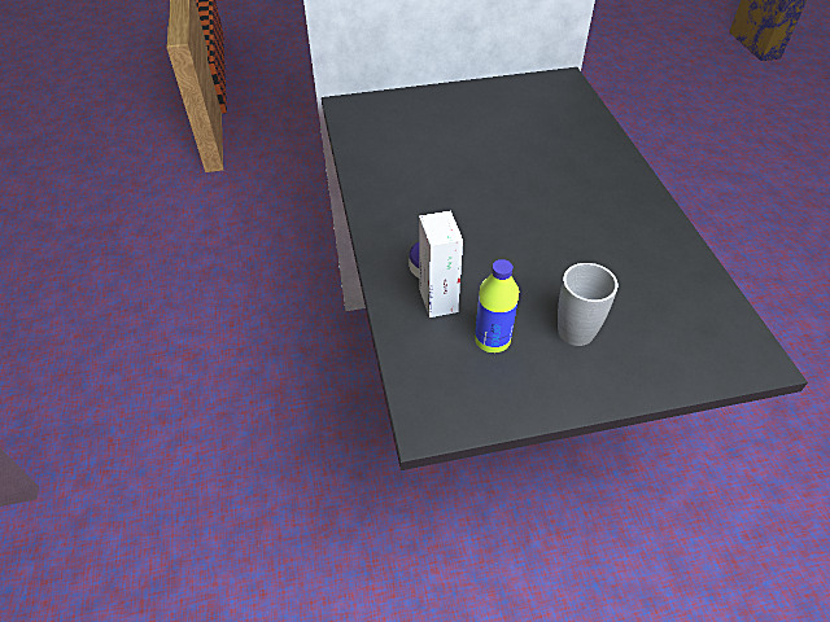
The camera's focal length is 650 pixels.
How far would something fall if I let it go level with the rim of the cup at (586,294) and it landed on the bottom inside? About 12 cm
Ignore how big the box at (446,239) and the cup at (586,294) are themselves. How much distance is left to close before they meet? About 16 cm
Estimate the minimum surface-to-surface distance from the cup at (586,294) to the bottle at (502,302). About 7 cm
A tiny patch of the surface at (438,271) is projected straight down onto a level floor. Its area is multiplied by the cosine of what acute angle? About 90°
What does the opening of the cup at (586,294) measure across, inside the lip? About 8 cm
